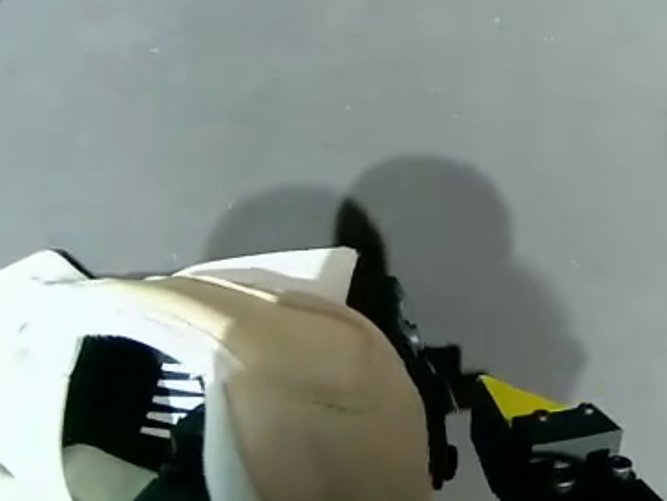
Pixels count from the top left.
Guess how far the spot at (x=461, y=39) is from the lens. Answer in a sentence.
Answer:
The spot at (x=461, y=39) sits 146 mm from the camera.
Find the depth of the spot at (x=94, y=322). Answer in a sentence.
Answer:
Measured from the camera, the spot at (x=94, y=322) is 77 mm away.
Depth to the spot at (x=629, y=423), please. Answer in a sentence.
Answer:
Along the camera's viewing axis, the spot at (x=629, y=423) is 137 mm out.
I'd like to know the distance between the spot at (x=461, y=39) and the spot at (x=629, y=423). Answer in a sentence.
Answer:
The actual distance between the spot at (x=461, y=39) and the spot at (x=629, y=423) is close to 205 mm.
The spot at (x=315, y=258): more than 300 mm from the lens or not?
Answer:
no
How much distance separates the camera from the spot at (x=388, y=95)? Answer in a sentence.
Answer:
The distance from the camera to the spot at (x=388, y=95) is 150 mm.
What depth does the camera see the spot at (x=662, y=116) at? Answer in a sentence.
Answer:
The spot at (x=662, y=116) sits 135 mm from the camera.
